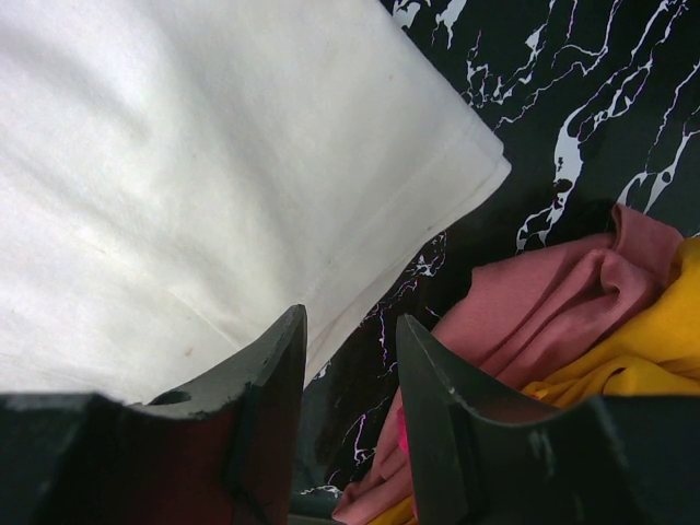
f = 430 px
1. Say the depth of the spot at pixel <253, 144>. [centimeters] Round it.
15 cm.
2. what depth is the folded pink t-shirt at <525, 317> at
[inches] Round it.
Around 8 in.
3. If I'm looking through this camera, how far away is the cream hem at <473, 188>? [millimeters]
Somewhere near 162 mm.
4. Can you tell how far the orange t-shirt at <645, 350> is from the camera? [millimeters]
Depth: 177 mm.
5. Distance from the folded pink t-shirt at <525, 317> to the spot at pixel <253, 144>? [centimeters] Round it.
14 cm
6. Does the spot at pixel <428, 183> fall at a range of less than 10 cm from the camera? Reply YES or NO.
NO.
